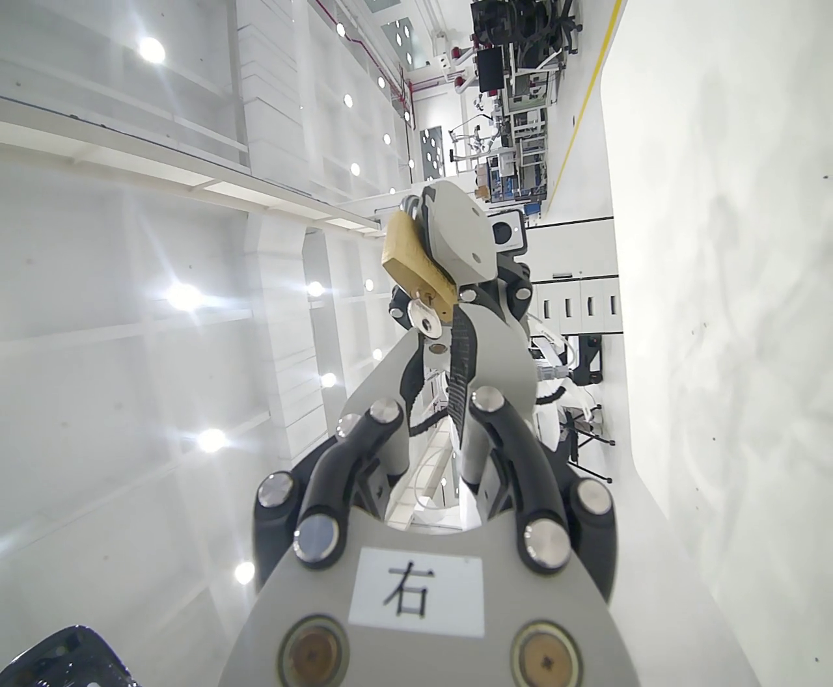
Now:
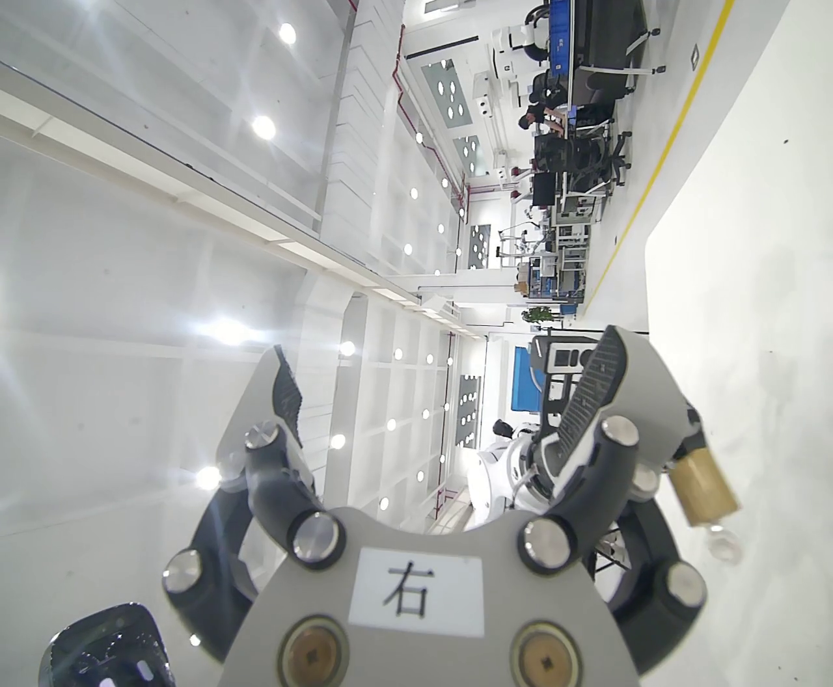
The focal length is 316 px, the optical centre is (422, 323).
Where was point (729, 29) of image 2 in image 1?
out of view
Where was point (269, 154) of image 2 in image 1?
[166, 82]
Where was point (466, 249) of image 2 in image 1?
[419, 159]
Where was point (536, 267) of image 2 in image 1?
[495, 167]
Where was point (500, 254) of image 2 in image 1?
[454, 157]
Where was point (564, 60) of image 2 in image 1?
out of view
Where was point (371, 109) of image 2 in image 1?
[277, 2]
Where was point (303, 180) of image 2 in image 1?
[215, 106]
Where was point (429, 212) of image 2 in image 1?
[370, 121]
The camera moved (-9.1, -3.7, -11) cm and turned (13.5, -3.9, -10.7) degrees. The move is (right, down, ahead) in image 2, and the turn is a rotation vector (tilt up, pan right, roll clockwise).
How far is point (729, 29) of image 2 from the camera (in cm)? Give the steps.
In image 1: out of view, so can't triangulate
Depth ≈ 129.7 cm
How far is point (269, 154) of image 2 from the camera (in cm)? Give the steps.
In image 1: (166, 82)
Lens distortion: too large to triangulate
Depth ≈ 327.1 cm
